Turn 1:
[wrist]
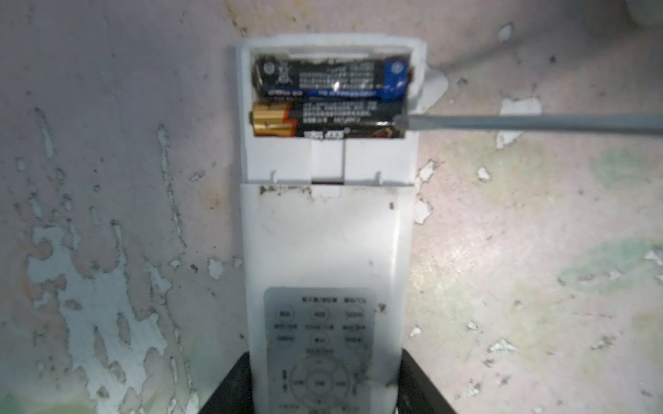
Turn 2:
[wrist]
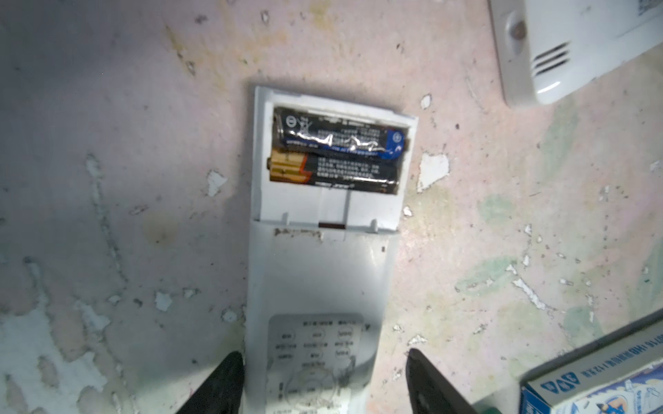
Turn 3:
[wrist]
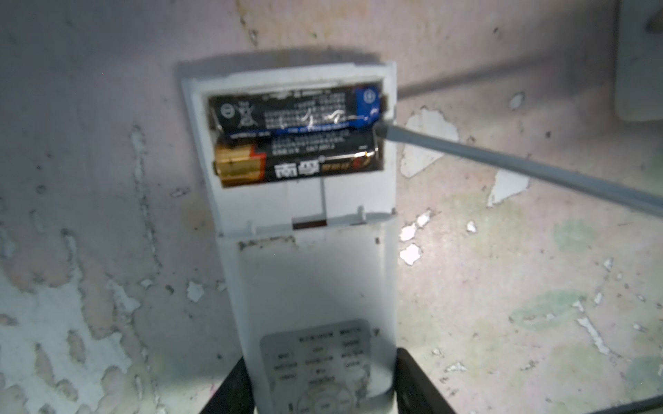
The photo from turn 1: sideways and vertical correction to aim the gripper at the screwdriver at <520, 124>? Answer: Centering the claw on the screwdriver at <520, 124> means moving it 67 millimetres to the right and 82 millimetres up.
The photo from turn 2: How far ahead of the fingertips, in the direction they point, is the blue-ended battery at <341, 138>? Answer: The along-axis distance from the fingertips to the blue-ended battery at <341, 138> works out to 14 millimetres.
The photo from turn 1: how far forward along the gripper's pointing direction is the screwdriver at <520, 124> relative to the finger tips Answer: Moving straight along its axis, the tool tip reaches the level of the screwdriver at <520, 124> after 21 millimetres.
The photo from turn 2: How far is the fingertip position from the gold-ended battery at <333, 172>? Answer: The distance separating the gold-ended battery at <333, 172> from the fingertips is 70 millimetres.
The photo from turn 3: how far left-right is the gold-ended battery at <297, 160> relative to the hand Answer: To line the gripper up with the gold-ended battery at <297, 160>, it needs to move 6 millimetres to the left.
